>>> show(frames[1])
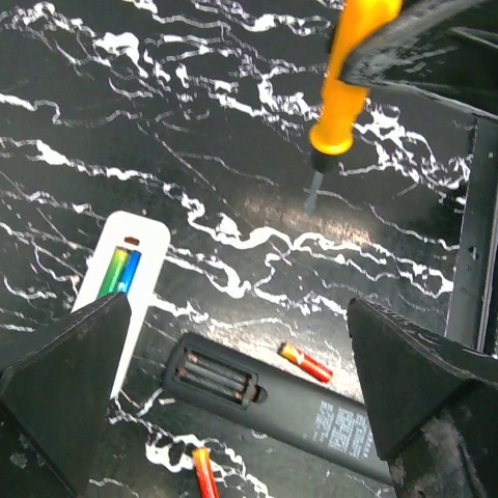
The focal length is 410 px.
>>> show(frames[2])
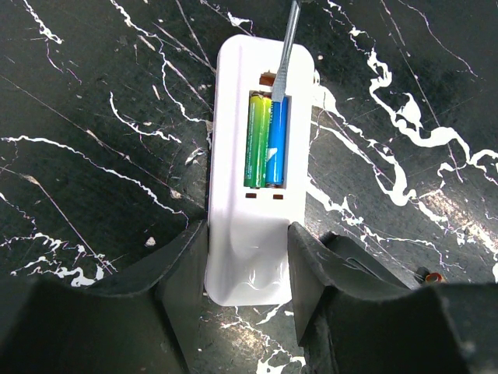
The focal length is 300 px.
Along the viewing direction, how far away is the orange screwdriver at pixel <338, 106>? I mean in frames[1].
16.2cm.
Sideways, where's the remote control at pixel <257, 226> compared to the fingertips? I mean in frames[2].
Right 0.5cm.
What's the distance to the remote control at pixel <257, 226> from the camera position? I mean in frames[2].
14.6cm.
